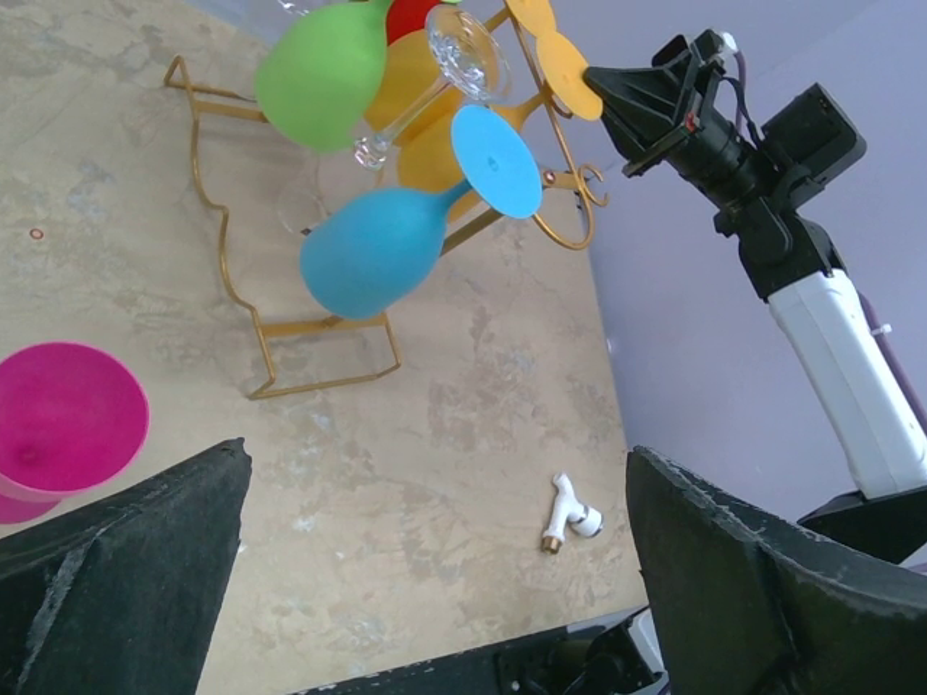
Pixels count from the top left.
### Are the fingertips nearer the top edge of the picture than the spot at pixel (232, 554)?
yes

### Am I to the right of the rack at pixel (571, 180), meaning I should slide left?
no

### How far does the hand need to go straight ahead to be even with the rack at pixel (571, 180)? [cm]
30.8

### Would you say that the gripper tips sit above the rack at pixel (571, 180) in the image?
no

